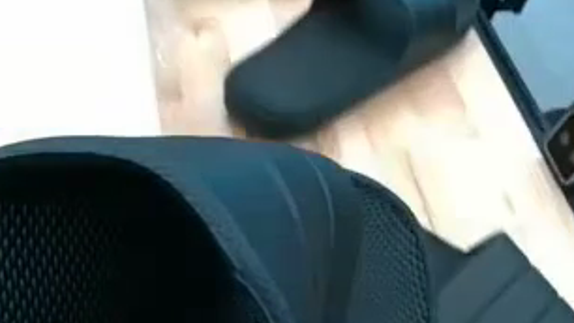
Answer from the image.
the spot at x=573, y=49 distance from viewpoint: 72.9 in
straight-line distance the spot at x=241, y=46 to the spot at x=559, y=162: 11.1 in
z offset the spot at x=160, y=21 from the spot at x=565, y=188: 3.4 in
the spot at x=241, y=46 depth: 21.9 in
